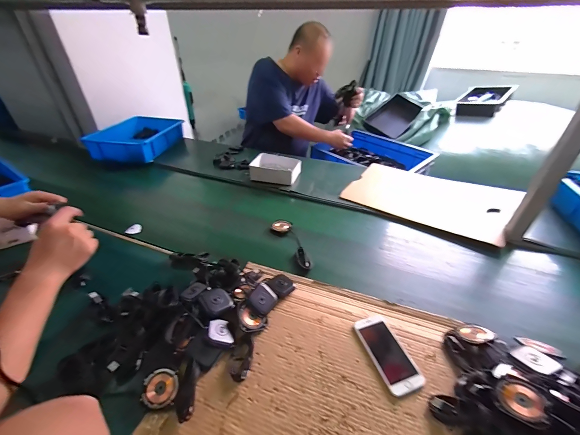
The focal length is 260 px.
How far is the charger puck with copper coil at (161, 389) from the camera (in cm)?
41.8
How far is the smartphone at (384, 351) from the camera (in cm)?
47.6
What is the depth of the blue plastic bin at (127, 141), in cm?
121.5
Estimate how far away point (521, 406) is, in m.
0.360
